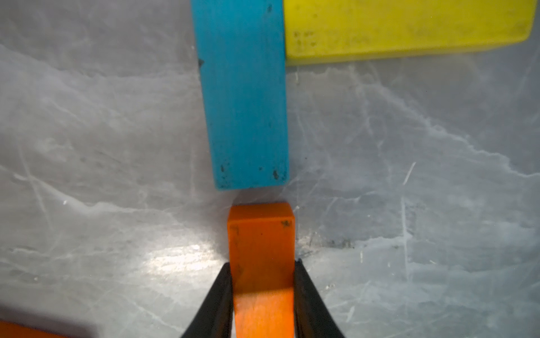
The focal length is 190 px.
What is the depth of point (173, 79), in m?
0.078
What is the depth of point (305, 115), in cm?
8.5
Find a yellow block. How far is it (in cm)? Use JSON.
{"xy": [334, 31], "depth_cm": 6.5}
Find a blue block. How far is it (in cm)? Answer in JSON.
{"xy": [239, 27], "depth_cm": 6.2}
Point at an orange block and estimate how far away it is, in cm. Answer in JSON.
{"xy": [259, 224], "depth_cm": 8.0}
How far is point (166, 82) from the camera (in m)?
0.078
